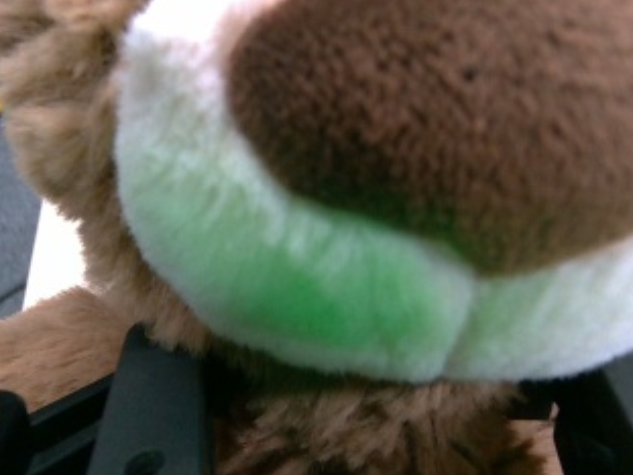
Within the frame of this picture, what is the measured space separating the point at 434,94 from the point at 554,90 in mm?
12

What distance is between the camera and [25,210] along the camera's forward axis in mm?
1018

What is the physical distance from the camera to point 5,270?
3.036ft

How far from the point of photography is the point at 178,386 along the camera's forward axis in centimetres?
6.5

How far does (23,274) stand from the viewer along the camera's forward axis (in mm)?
925

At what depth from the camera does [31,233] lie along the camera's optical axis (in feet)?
3.229

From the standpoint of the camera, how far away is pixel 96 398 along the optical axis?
69 millimetres

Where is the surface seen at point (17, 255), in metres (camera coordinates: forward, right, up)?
(0.949, -0.637, -0.039)

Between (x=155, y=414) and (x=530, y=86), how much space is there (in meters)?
0.061

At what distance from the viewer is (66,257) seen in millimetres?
271

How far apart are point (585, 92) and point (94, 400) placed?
0.255 feet

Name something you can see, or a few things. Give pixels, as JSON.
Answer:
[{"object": "white muzzle", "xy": [383, 286]}]

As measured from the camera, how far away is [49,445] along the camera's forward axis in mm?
66

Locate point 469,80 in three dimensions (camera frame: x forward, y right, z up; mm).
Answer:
(44, 16, 16)
